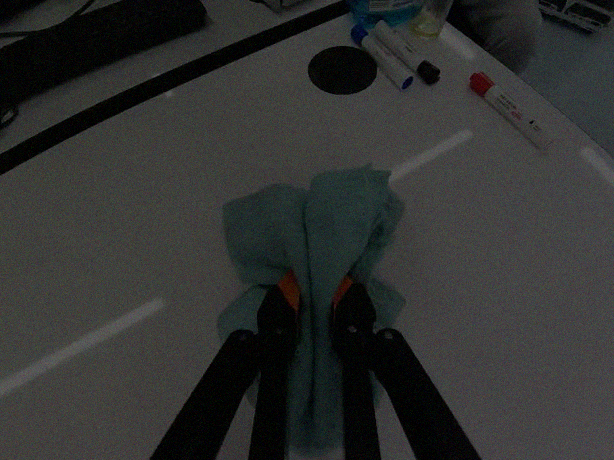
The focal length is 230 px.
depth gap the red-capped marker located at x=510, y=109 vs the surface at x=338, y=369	14.2 cm.
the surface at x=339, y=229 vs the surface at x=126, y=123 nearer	The surface at x=339, y=229.
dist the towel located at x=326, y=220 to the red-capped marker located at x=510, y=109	28.8 cm.
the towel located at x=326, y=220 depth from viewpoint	13.5 cm.
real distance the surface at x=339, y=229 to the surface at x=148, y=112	31.2 cm.
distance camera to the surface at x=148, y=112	28.5 cm.
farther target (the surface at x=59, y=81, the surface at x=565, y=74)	The surface at x=565, y=74.
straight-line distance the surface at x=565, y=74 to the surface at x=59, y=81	233.6 cm.
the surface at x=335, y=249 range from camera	13.0 cm.
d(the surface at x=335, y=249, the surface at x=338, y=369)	6.3 cm.
